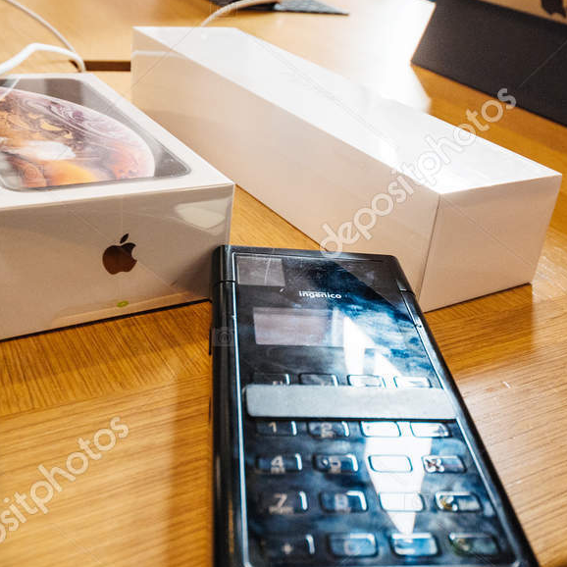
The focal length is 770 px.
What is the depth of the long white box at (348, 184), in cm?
47.7
